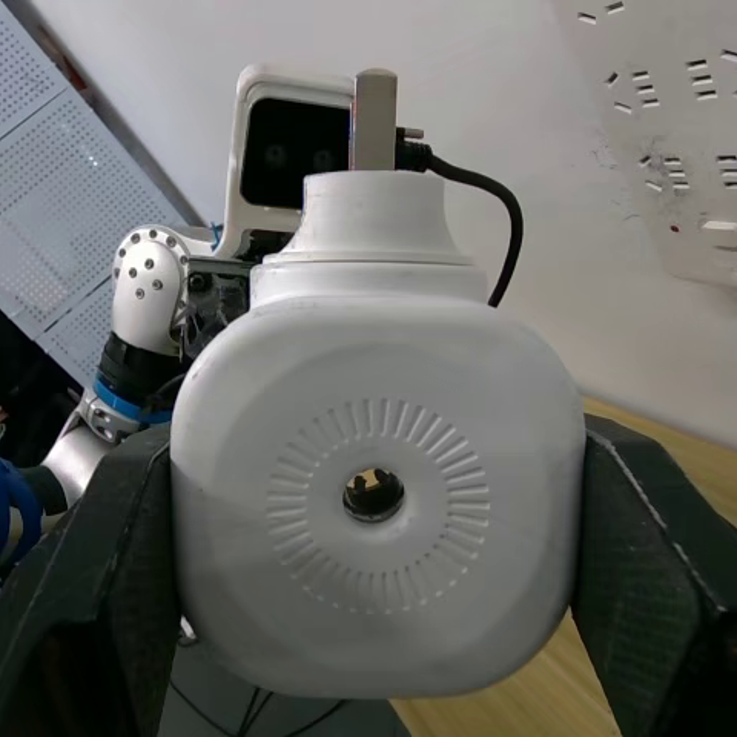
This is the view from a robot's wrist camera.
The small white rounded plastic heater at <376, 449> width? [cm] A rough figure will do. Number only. 6
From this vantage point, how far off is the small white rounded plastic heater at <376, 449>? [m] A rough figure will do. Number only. 0.08
